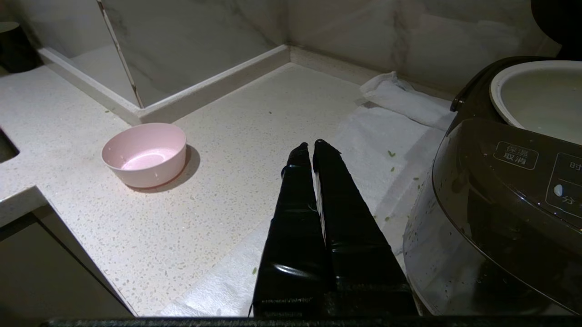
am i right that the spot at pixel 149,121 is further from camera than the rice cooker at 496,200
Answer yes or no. Yes
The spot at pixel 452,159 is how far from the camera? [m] Approximately 0.203 m
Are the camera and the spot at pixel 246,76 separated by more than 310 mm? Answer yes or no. Yes
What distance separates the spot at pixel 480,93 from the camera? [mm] Approximately 298 mm
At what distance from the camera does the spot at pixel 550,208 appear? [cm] Approximately 14.8 cm
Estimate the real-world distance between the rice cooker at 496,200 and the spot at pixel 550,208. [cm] Approximately 2.3 cm
